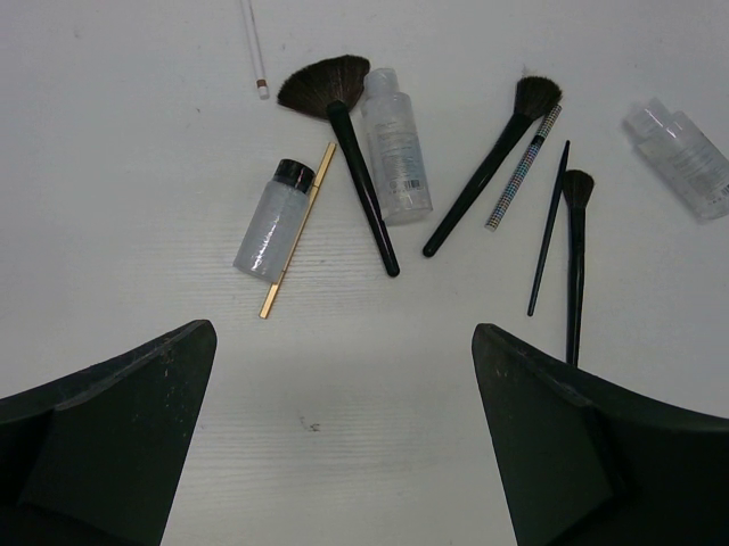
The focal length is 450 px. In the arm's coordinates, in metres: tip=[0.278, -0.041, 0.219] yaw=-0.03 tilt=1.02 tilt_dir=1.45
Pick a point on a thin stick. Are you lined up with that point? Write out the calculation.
Thin stick: at (522, 170)
Where the gripper would land, going straight down: (316, 334)
Gap right in the image: about 0.173 m
Gap up in the image: about 0.141 m
Image right, in the arm's axes = (cos(yaw), sin(yaw)) = (cos(-0.03), sin(-0.03)) = (1.000, -0.030)
Image up, in the arm's axes = (-sin(yaw), cos(yaw)) = (0.030, 1.000)
Move = gap right * image right + gap up * image up = 0.173 * (1.000, -0.030) + 0.141 * (0.030, 1.000) = (0.177, 0.136) m
Goal = tip + move = (0.278, -0.041) + (0.177, 0.136) = (0.455, 0.095) m
Length of the move = sqrt(0.177^2 + 0.136^2) = 0.223 m
Lined up (within 0.02 m)? 0.223 >= 0.02, so no
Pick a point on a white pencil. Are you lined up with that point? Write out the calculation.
White pencil: at (259, 80)
Where the gripper would land, going straight down: (316, 334)
Gap right in the image: about -0.051 m
Gap up in the image: about 0.206 m
Image right, in the arm's axes = (cos(yaw), sin(yaw)) = (cos(-0.03), sin(-0.03)) = (1.000, -0.030)
Image up, in the arm's axes = (-sin(yaw), cos(yaw)) = (0.030, 1.000)
Move = gap right * image right + gap up * image up = -0.051 * (1.000, -0.030) + 0.206 * (0.030, 1.000) = (-0.045, 0.208) m
Goal = tip + move = (0.278, -0.041) + (-0.045, 0.208) = (0.233, 0.167) m
Length of the move = sqrt((-0.045)^2 + 0.208^2) = 0.213 m
Lined up (within 0.02 m)? 0.213 >= 0.02, so no
